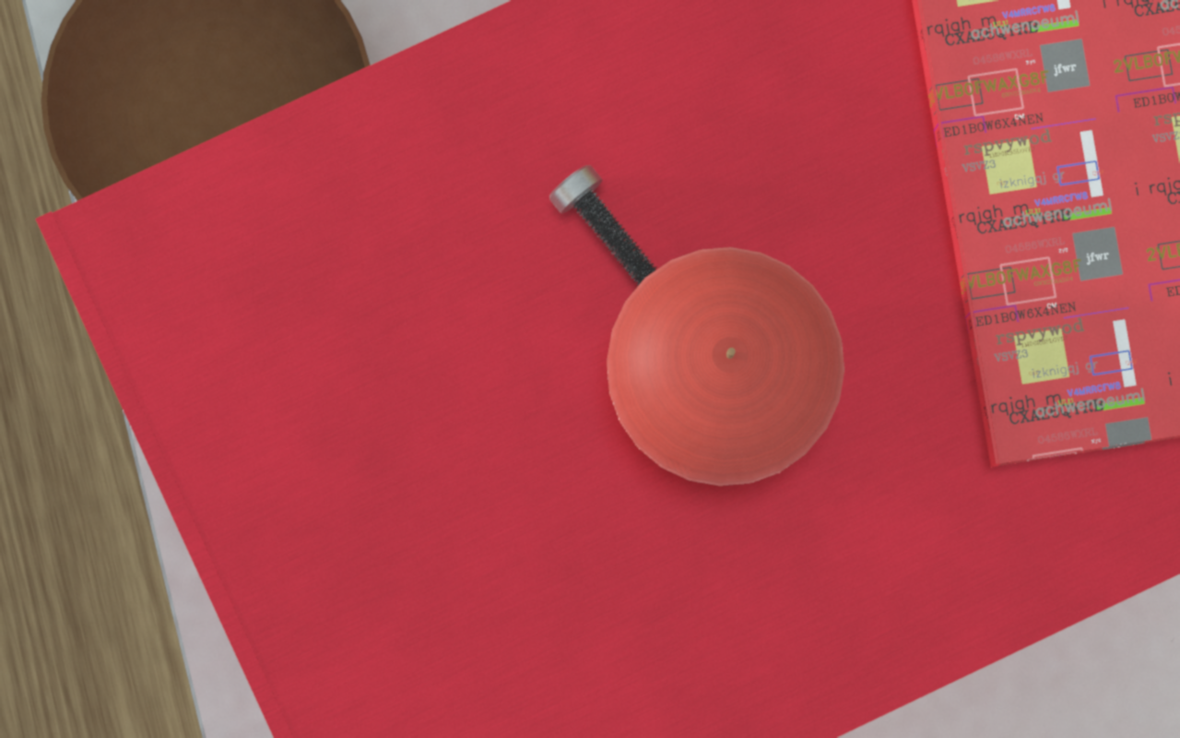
How far away does the bolt near (601,220) sit from the point where this was shot in metres? -> 1.142 m
How distant is the bolt near (601,220) from the spot at (352,332) in metres? -> 0.096 m
What's the z-distance of the spot at (972,334) from the camera in metres? -> 1.141 m
Depth order question: does the spot at (234,672) come after the spot at (716,686) going away from the camera? Reply YES or NO. -> YES
Straight-line distance, the spot at (234,672) to the spot at (716,686) in metres? -> 0.607 m
